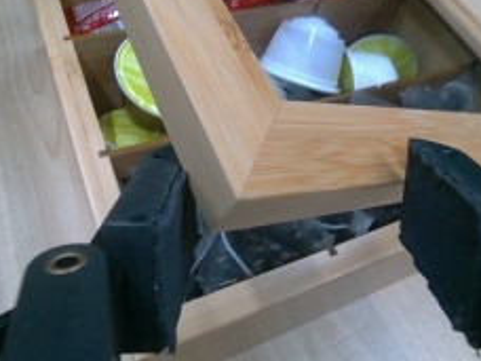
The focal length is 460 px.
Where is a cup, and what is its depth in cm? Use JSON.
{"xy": [306, 47], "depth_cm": 24.6}
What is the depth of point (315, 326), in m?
0.232
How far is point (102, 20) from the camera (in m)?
0.265
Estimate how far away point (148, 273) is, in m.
0.070
